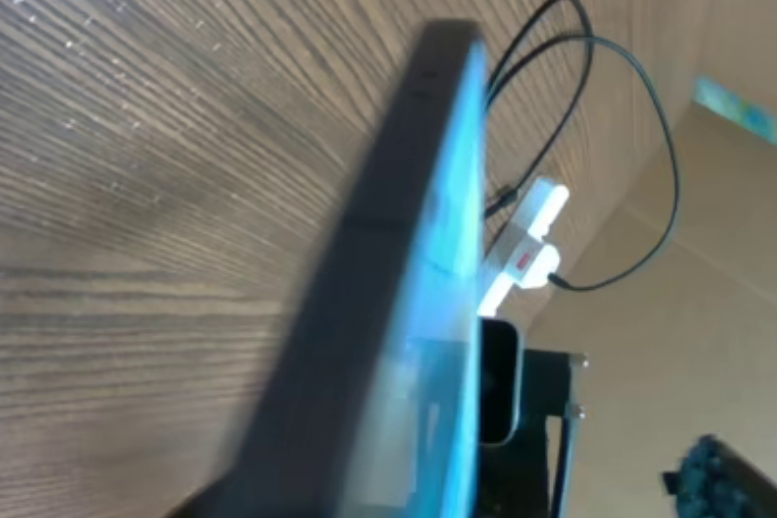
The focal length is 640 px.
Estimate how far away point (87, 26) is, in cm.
20.6
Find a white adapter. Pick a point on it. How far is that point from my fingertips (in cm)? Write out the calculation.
Where the fingertips would meet: pixel (464, 476), depth ≈ 9.5 cm
White adapter: pixel (518, 265), depth ≈ 63.9 cm
Ahead = object depth − fingertip depth = 63.9 − 9.5 = 54.4 cm
Right of the fingertips ≈ 4.9 cm
Down from the fingertips ≈ -1.9 cm
Distance = √(ahead² + right² + down²) = √(54.4² + 4.9² + (-1.9)²) = 54.7 cm
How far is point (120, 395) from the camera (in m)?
0.326
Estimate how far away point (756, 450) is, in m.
0.931
